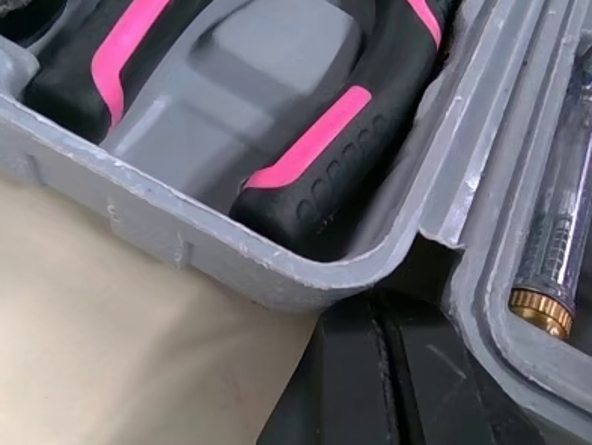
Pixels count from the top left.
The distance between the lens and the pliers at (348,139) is nine centimetres.
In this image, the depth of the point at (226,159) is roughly ten centimetres.
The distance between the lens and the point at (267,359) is ten centimetres.
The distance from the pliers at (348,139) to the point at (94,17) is five centimetres.
